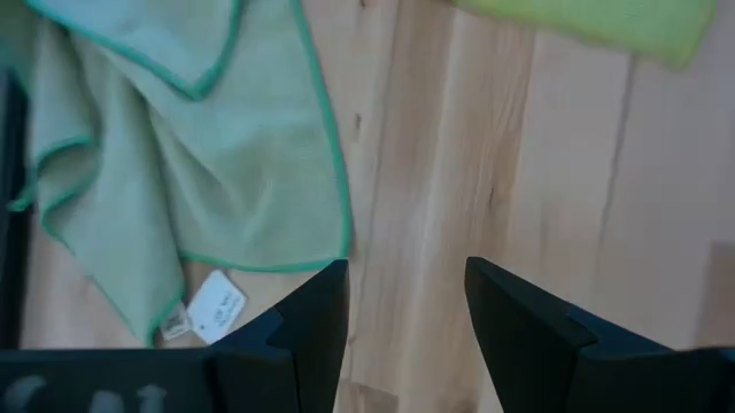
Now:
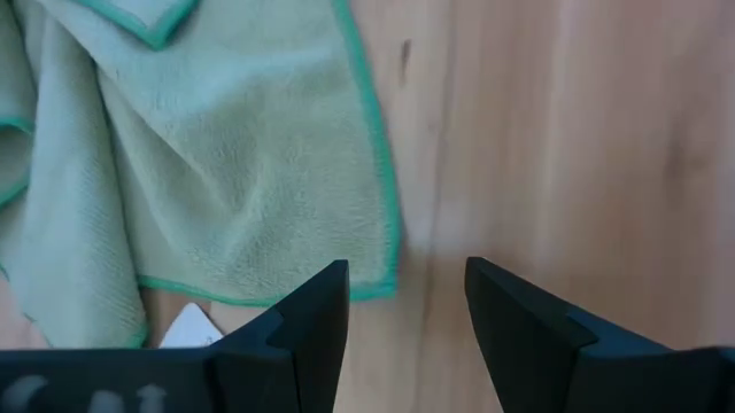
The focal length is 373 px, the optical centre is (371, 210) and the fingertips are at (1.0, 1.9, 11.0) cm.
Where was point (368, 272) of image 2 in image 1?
[331, 252]
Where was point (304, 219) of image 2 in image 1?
[294, 219]
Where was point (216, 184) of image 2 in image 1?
[236, 194]
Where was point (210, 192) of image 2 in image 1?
[233, 198]
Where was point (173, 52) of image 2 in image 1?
[206, 103]
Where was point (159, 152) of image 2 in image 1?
[196, 170]
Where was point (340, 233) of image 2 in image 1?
[315, 229]
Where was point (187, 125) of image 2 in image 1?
[217, 155]
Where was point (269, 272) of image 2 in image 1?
[270, 251]
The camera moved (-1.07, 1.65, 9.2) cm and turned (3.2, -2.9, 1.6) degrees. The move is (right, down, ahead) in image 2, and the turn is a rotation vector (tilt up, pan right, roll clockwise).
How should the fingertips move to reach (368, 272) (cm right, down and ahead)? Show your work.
In image 1: (331, 252)
Lens distortion: small
Corrected for the turn = (331, 252) rotated by (-3.2, 2.9, -1.6) degrees = (351, 274)
Parallax in x = 351 - 368 = -17 px
Pixels from centre = 351 - 371 = -20 px
Depth = (focal length * move right - pixels from centre * move ahead) / parallax = (373 * (-1.07) - (-20) * 9.2) / (-17) = (-399.11 - (-184)) / (-17) = -215.11 / (-17) = 12.7 cm
Right of the camera = (x - centre x) * depth / focal length = (368 - 371) * 12.7 / 373 = -0.1 cm
Down from the camera = (y - centre y) * depth / focal length = (272 - 210) * 12.7 / 373 = 2.1 cm
Offset = (right, down, depth) - fingertips = (-0.1, 2.1, 12.7) - (1.0, 1.9, 11.0) = (-1.1, 0.2, 1.7) cm
Between the fingers? maybe
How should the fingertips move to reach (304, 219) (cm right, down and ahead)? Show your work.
In image 1: (294, 219)
Lens distortion: small
Corrected for the turn = (294, 219) rotated by (-3.2, 2.9, -1.6) degrees = (314, 242)
Parallax in y = 242 - 219 = 23 px
Pixels from centre = 242 - 210 = 32 px
Depth = (focal length * move down - pixels from centre * move ahead) / parallax = (373 * 1.65 - 32 * 9.2) / 23 = (615.45 - 294.4) / 23 = 321.05 / 23 = 14.0 cm
Right of the camera = (x - centre x) * depth / focal length = (304 - 371) * 14.0 / 373 = -2.5 cm
Down from the camera = (y - centre y) * depth / focal length = (219 - 210) * 14.0 / 373 = 0.3 cm
Offset = (right, down, depth) - fingertips = (-2.5, 0.3, 14.0) - (1.0, 1.9, 11.0) = (-3.5, -1.6, 3.0) cm
Between the fingers? no
